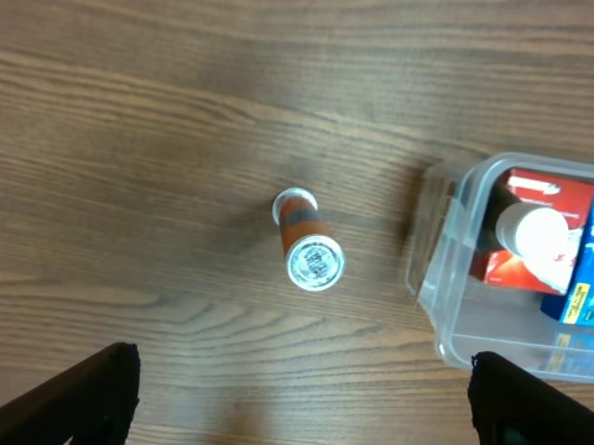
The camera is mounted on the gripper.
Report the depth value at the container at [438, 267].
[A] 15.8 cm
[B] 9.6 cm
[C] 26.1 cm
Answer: C
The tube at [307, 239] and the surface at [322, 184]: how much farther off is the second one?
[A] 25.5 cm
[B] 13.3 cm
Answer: B
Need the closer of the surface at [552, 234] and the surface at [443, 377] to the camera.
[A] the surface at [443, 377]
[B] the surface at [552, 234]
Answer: B
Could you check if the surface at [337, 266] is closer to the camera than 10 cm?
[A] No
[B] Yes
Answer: A
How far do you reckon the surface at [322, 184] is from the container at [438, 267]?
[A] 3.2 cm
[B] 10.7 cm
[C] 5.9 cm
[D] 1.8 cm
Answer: B
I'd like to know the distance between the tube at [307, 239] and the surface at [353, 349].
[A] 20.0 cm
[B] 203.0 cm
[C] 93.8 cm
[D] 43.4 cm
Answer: A
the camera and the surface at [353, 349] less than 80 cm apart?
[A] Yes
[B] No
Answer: A
